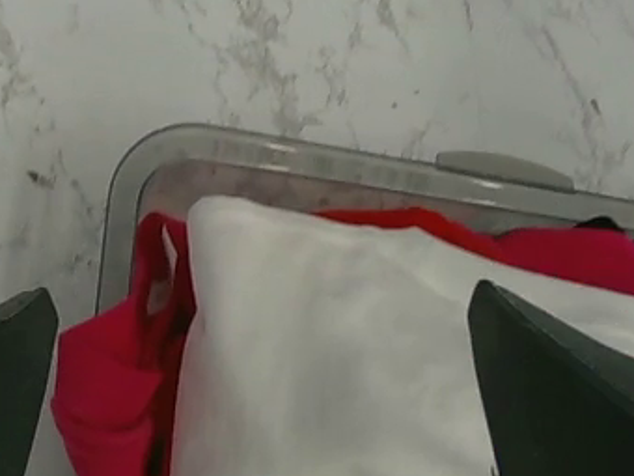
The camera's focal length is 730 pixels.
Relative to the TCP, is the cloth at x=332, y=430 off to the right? Yes.
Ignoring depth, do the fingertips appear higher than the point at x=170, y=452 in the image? Yes.
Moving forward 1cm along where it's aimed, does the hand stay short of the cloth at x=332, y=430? Yes.
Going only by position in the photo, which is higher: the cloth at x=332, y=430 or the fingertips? The fingertips.
